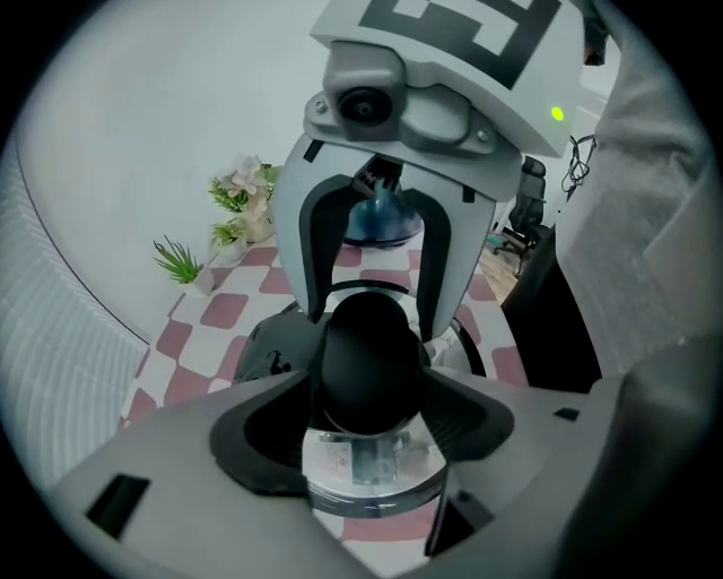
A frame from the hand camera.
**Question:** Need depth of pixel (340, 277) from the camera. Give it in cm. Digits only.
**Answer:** 27.8

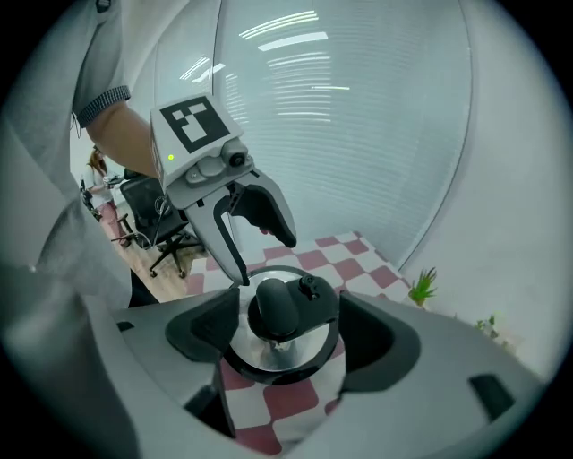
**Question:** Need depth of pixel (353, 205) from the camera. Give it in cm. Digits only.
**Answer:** 49.7

